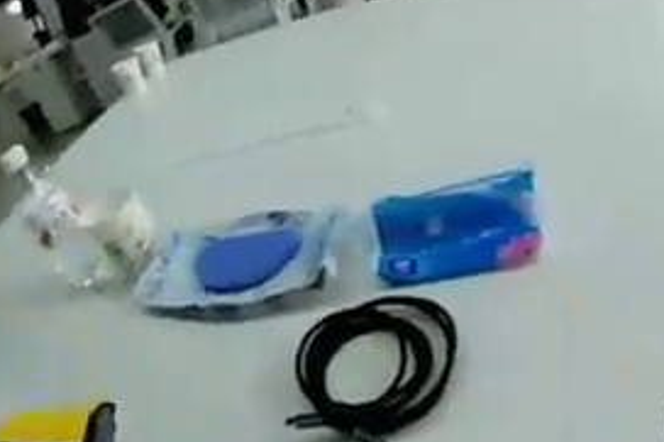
Query: Could you figure out which of the bottle @ 64,225 and the blue tissue pack @ 477,225 is farther away? Tell me briefly.
Result: It's the bottle.
Query: What does the blue tissue pack @ 477,225 measure lengthwise? Tell me briefly.
Result: Approximately 12.5 centimeters.
